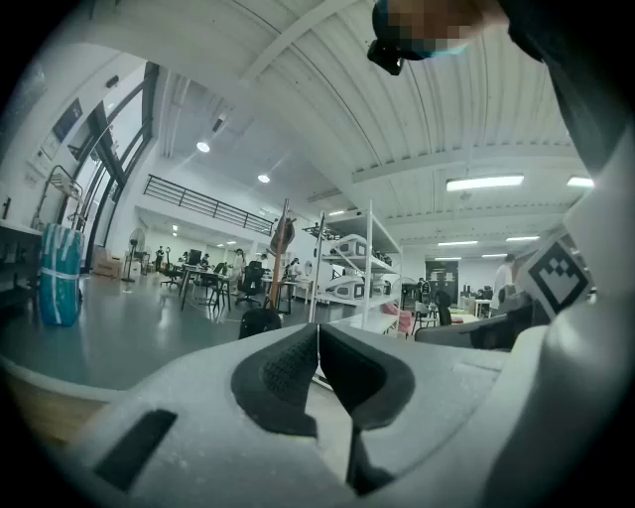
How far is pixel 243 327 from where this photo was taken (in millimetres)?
746

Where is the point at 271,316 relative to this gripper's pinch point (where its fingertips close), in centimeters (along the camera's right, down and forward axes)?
(-27.3, 32.8, 68.5)

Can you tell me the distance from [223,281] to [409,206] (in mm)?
4364

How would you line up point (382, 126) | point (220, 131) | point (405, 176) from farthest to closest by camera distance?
point (220, 131) → point (405, 176) → point (382, 126)

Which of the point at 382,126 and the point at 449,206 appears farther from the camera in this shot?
the point at 449,206

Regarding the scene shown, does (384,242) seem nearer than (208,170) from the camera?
Yes

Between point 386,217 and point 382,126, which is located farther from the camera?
point 386,217

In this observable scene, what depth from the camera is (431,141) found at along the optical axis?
1361 millimetres

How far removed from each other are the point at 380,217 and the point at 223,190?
6091 mm

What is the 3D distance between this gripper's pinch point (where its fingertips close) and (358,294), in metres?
1.500

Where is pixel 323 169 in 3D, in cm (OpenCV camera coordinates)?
(8.9, -112.9, 193.6)

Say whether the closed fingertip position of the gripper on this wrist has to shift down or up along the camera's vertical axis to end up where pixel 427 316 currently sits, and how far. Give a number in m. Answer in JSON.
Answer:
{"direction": "down", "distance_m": 1.642}

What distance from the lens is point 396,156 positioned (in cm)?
177.9

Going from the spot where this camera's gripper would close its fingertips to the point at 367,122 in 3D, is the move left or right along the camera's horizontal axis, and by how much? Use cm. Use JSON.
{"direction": "right", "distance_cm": 57.3}

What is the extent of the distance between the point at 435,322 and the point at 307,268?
4.429 metres

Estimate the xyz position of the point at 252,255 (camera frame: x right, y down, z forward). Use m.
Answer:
(-2.798, 0.245, 6.112)

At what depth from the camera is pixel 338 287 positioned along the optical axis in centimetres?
147.3

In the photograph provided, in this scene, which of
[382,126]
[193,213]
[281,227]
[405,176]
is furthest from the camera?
[193,213]

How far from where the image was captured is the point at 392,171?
1871 millimetres

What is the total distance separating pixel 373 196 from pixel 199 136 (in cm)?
591.7

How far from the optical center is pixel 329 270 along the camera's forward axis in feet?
17.369

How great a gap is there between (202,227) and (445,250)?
923.1 centimetres

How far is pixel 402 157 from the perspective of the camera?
5.801 ft

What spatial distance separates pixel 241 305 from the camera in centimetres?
331.1

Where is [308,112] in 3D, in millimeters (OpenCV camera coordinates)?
(-101, -1455, 1247)

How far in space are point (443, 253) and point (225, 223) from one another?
858.9 cm

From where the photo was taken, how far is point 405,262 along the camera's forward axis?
5188mm
